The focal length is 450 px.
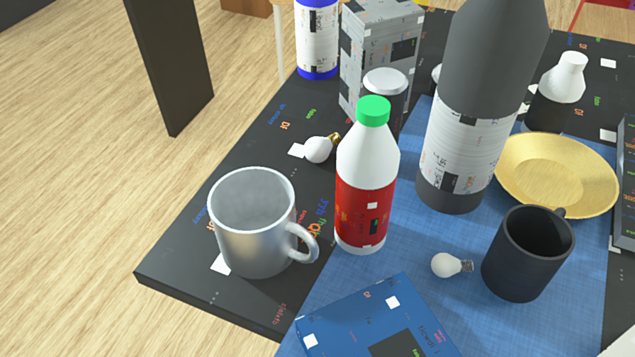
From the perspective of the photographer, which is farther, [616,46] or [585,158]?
[616,46]

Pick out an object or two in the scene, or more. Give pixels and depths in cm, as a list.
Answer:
- bulb [320,147]: 60.2 cm
- bottle [556,95]: 58.9 cm
- box [377,44]: 58.3 cm
- mug [520,266]: 43.8 cm

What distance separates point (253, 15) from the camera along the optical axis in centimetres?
274.0

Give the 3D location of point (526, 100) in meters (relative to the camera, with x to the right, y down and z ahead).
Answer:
(0.333, -0.125, 0.716)

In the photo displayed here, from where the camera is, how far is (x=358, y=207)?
460 millimetres

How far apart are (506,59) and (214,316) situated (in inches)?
50.44

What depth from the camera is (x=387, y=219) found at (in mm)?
494

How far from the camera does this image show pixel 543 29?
395mm

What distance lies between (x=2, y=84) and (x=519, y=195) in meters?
2.595

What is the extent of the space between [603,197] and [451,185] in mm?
202

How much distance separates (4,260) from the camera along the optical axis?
5.225 feet

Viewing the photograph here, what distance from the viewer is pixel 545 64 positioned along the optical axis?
783mm

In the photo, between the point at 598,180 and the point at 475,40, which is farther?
the point at 598,180

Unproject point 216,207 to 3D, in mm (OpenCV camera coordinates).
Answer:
(-111, 32, 494)

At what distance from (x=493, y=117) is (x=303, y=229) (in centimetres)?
22.0

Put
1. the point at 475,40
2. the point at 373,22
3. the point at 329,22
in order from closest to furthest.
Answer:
the point at 475,40 → the point at 373,22 → the point at 329,22

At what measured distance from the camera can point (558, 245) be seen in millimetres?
462

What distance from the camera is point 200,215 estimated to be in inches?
22.31
